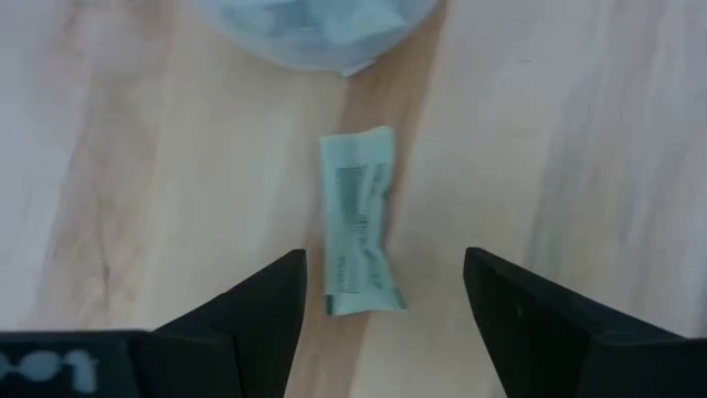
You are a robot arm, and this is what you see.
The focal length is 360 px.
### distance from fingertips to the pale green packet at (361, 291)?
My estimate: 1.6 cm.

